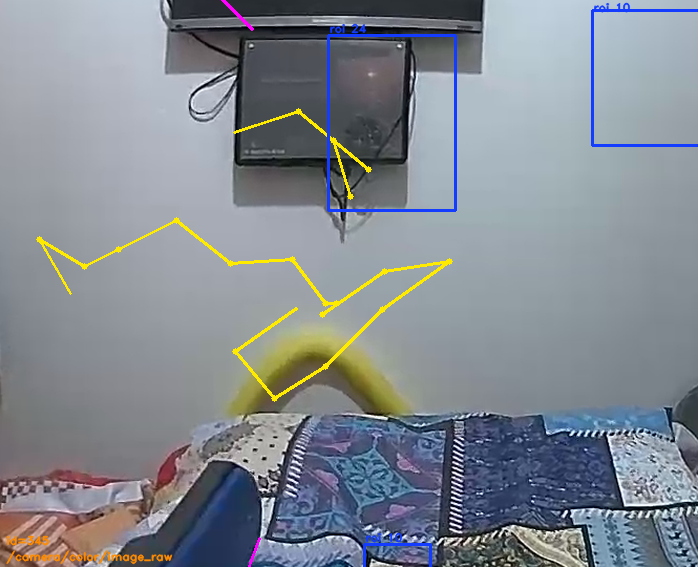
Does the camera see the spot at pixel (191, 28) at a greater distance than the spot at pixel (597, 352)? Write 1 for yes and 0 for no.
0
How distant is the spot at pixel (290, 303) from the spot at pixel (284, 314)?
Looks like 0.03 m.
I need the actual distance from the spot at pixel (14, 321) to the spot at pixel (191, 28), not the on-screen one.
It's about 0.86 m.
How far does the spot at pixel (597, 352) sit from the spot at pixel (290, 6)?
About 1.16 m, straight-line.
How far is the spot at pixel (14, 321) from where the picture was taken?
1.55 m from the camera.
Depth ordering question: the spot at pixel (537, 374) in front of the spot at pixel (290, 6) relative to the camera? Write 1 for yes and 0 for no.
0
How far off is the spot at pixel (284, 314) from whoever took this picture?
The camera is 1.57 m from the spot at pixel (284, 314).
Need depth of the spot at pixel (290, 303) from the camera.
I'd estimate 1.56 m.
